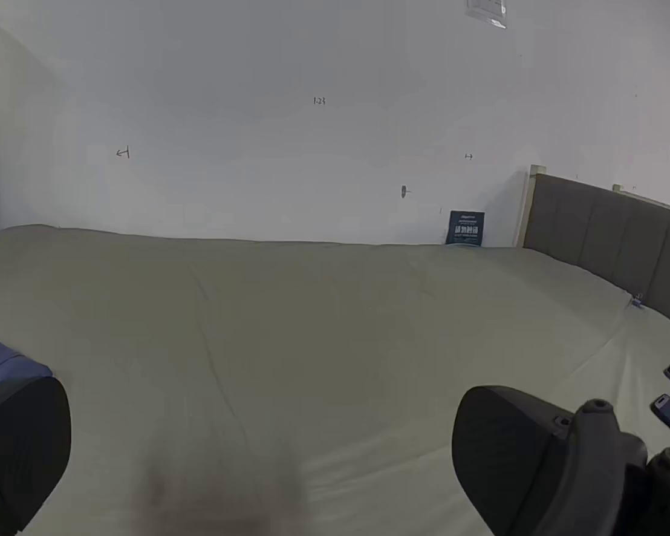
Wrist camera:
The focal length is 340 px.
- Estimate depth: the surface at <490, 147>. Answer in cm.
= 125.4
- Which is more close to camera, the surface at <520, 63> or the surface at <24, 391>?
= surface at <24, 391>
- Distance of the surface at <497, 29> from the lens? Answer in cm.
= 108.2
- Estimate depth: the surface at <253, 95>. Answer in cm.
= 96.3
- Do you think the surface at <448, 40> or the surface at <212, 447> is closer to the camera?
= surface at <212, 447>
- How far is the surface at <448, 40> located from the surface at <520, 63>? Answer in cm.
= 38.6
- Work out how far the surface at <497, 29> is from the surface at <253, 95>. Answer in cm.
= 103.3
